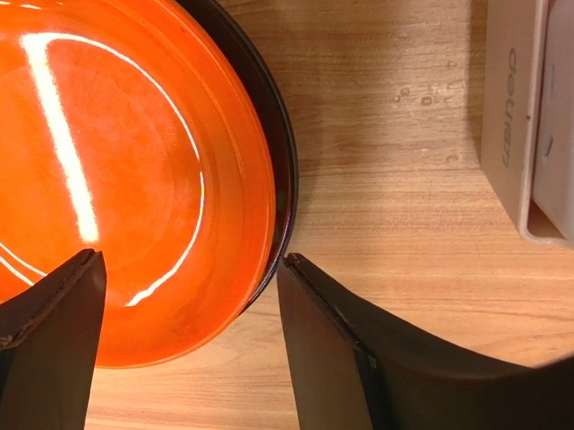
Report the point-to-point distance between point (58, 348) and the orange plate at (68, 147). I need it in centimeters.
9.5
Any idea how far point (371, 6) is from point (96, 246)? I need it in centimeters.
12.5
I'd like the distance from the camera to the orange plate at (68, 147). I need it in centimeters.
17.1
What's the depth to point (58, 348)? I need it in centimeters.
9.7
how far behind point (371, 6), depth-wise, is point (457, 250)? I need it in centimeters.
3.5
